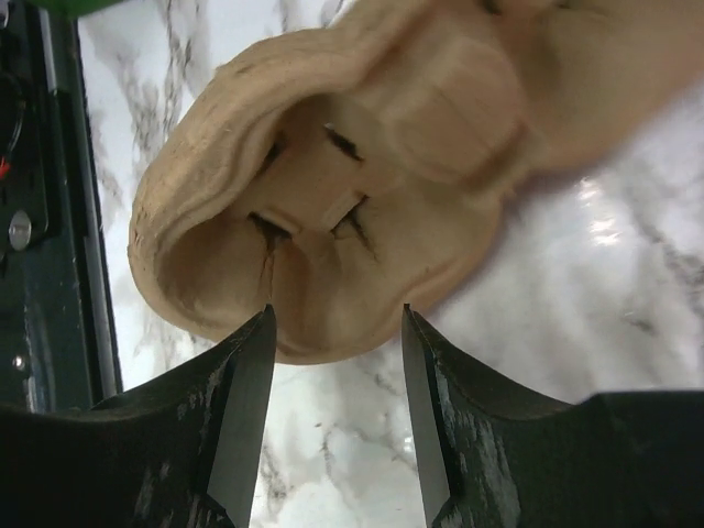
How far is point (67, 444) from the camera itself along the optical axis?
0.147ft

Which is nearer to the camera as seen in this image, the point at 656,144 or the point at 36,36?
the point at 656,144

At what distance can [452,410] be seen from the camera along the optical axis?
7.5cm

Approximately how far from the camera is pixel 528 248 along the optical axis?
0.544 feet

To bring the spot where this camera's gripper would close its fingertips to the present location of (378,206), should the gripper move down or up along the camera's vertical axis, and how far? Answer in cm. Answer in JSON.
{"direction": "up", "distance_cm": 4.3}

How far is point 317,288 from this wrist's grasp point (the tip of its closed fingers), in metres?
0.03

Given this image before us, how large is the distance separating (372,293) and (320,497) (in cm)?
10.9

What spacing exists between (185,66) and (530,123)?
21.2cm

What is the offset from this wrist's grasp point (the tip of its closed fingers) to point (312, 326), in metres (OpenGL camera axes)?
(-0.011, -0.005, -0.027)

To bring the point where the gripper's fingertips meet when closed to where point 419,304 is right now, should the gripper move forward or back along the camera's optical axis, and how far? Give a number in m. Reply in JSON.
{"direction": "forward", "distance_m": 0.021}

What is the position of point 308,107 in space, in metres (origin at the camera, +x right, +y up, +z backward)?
(-0.013, 0.046, -0.125)

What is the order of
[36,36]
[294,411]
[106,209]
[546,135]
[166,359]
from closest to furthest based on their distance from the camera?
[546,135]
[294,411]
[166,359]
[106,209]
[36,36]

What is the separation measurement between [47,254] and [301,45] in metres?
0.31

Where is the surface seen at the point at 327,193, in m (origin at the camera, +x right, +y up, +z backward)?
(-0.010, 0.026, -0.156)

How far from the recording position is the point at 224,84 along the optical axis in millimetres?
106

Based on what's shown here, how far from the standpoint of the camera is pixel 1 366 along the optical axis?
0.34m

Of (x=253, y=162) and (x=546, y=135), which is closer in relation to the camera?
(x=253, y=162)

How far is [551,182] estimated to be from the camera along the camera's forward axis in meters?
0.16

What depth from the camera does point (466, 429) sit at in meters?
0.07

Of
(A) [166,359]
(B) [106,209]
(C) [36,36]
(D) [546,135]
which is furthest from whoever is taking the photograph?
(C) [36,36]

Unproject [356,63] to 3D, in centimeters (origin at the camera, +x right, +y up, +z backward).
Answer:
(0.0, 4.8, -10.2)

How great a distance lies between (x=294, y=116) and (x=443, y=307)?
0.10 metres

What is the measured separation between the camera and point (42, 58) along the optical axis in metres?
0.33

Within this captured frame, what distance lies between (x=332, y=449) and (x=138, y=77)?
257 mm

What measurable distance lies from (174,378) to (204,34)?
23.2 cm

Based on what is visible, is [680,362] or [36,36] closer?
[680,362]

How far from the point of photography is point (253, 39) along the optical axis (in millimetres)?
233
